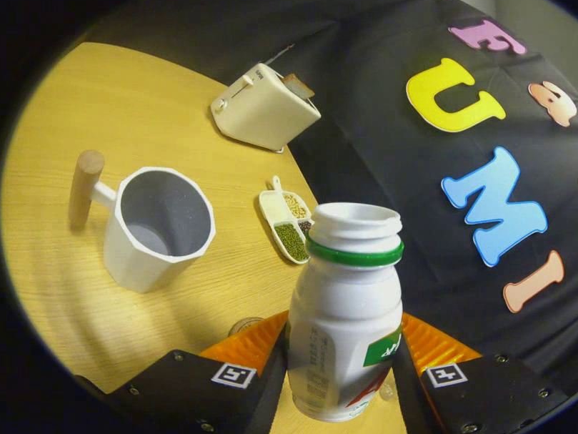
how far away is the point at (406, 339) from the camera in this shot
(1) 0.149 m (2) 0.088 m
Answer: (2) 0.088 m
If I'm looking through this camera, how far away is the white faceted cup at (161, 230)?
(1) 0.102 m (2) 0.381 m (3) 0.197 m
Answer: (3) 0.197 m
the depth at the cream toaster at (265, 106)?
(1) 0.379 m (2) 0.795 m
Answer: (1) 0.379 m
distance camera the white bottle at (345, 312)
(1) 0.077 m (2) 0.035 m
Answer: (1) 0.077 m
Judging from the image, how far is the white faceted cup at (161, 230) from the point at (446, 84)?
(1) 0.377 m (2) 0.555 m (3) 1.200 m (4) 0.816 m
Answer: (4) 0.816 m
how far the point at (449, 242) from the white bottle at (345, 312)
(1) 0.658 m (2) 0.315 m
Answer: (1) 0.658 m
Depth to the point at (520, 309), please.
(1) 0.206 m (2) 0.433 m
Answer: (2) 0.433 m
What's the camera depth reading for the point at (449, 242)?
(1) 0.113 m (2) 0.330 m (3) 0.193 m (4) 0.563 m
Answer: (4) 0.563 m
